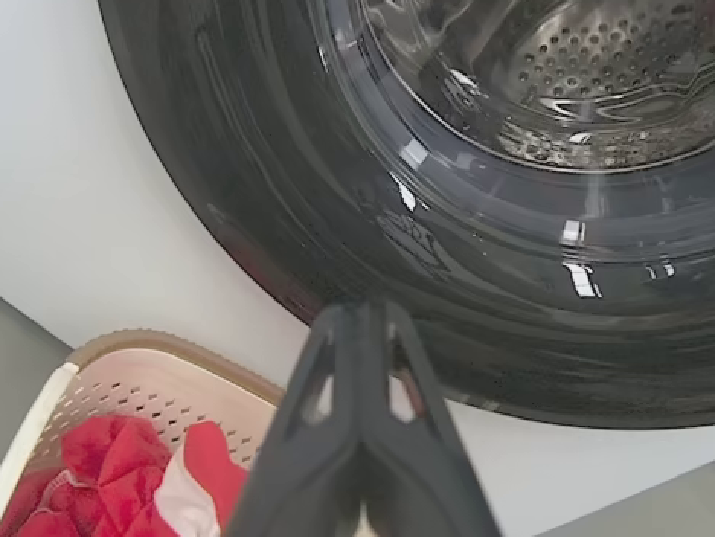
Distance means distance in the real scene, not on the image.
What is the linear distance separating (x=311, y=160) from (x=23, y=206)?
206mm

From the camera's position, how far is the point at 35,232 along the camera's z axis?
18.54 inches

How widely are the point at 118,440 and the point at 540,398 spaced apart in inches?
9.25

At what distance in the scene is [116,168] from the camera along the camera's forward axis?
1.389 ft

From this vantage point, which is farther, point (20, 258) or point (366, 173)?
point (20, 258)

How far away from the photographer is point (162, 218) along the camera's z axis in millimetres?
440

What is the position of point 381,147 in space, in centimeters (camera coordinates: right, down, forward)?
(1.2, -6.3, 38.5)

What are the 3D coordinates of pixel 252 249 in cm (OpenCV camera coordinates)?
(-5.6, -1.0, 39.7)

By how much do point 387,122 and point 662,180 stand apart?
0.148 m

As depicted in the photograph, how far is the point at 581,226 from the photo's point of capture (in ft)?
1.332

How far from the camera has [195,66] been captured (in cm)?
33.3

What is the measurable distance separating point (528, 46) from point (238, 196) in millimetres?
164

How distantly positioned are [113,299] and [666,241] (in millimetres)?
339

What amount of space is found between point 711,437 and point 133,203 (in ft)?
1.237

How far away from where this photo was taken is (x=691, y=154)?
374mm

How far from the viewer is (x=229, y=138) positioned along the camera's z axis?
0.356 meters

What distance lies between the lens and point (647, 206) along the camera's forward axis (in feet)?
1.296

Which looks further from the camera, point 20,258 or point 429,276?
point 20,258

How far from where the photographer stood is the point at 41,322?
52.8 centimetres

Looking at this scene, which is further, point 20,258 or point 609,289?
point 20,258

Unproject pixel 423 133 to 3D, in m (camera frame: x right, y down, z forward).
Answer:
(0.035, -0.072, 0.395)
